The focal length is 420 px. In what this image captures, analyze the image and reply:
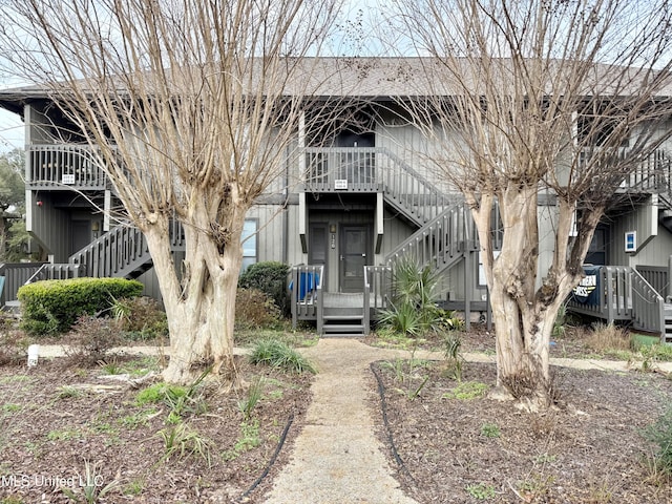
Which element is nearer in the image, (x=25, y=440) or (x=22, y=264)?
(x=25, y=440)

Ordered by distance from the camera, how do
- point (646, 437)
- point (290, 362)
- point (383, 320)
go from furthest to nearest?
point (383, 320)
point (290, 362)
point (646, 437)

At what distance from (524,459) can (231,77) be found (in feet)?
14.5

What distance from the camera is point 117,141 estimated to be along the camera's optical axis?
468 cm

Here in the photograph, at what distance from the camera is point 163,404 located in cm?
431

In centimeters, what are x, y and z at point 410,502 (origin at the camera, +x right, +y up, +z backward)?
(49, -167, -281)

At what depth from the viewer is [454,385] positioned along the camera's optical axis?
5.27m

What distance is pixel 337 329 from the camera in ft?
29.6

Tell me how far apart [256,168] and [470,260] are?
6.25 m

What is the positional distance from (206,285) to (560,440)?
3.95m

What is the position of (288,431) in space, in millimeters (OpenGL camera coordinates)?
(-450, -1686, -3967)

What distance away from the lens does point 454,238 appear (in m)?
9.75

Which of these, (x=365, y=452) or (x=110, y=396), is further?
(x=110, y=396)

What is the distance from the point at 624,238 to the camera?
11.6 metres

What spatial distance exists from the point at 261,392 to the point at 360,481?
82.2 inches

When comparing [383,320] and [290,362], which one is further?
[383,320]

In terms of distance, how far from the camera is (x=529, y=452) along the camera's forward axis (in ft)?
11.5

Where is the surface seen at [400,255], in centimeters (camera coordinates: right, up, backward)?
(146, -8, -950)

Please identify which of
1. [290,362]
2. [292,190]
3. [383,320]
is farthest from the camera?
[292,190]

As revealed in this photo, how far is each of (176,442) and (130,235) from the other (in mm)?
8145

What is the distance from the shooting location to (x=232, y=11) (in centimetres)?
420

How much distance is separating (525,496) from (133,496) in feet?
8.59

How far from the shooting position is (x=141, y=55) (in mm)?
4680
